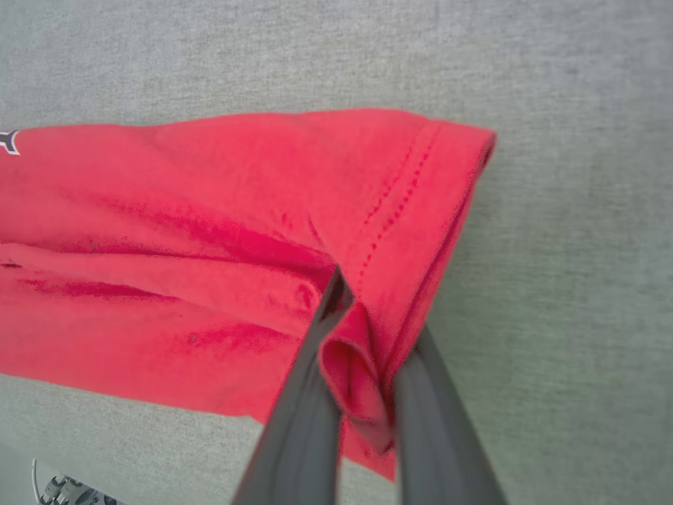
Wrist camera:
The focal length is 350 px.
In this image, the depth of the garment near (160, 231) is roughly 16.2 cm.
In this image, the depth of pixel (666, 35) is roughly 9.5 cm.
In this image, the depth of pixel (510, 34) is roughly 11.2 cm.
In this image, the depth of pixel (491, 122) is roughly 11.3 cm.
